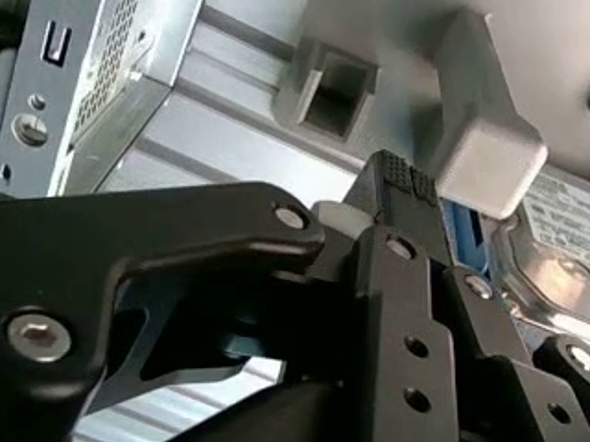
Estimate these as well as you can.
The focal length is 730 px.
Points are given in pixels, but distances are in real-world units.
- The point at (576,166) from the point at (541,415), distance? Reply in plain English.
- A straight line from the point at (576,166) to the point at (541,415) would be 30.5 centimetres long.
- depth of the point at (498,301)
Reply in plain English.
- As far as I can tell, the point at (498,301) is 12.4 centimetres from the camera.
- Distance from the point at (214,23) to the point at (498,301)? Reply in plain English.
- The point at (214,23) lies at a distance from the point at (498,301) of about 27.2 centimetres.
- Which is the more faraway one, the point at (541,415) or the point at (181,396)? Reply in plain English.
- Of the point at (541,415) and the point at (181,396), the more remote from the camera is the point at (181,396).
- For this image, determine the depth of the point at (214,23). Reply in plain English.
- In camera coordinates, the point at (214,23) has a depth of 36.1 centimetres.
- How far off is the point at (498,267) from whoever took this picture? Reply in plain English.
- The point at (498,267) lies at roughly 25.5 centimetres from the camera.
